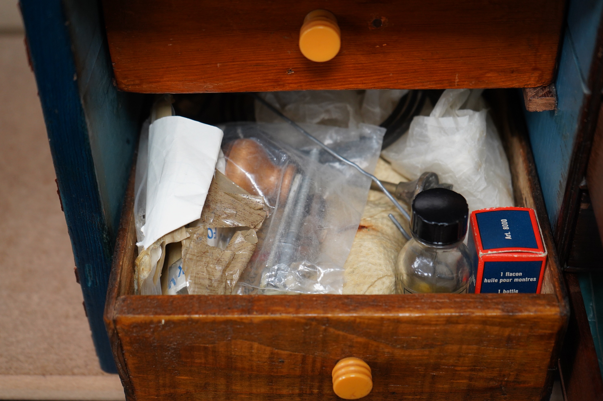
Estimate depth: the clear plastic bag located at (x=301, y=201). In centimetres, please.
It's 37.1 centimetres away.
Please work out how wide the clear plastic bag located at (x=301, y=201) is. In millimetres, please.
75 millimetres
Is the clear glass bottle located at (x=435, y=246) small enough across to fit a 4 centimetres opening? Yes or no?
yes
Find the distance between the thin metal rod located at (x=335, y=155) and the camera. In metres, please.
Close to 0.397 metres.
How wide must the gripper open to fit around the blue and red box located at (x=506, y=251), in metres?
About 0.028 metres across.
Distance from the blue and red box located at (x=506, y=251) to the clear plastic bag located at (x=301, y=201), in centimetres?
Looks like 9.6 centimetres.
